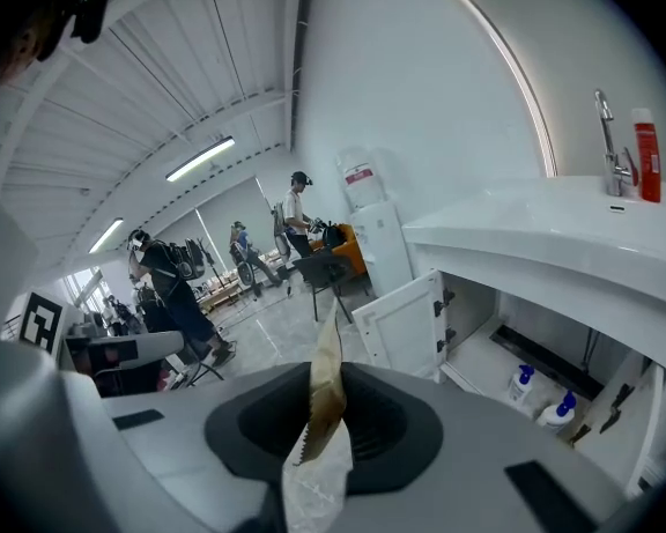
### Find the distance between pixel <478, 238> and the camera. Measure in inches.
Roughly 11.2 inches.

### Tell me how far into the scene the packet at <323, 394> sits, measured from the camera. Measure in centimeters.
Roughly 8.6 centimeters.

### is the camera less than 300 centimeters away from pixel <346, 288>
Yes.

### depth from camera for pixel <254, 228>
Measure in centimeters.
Roughly 393.5 centimeters.

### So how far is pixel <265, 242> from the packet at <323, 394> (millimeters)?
Roughly 4355 millimeters.

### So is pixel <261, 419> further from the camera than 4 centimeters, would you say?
Yes.

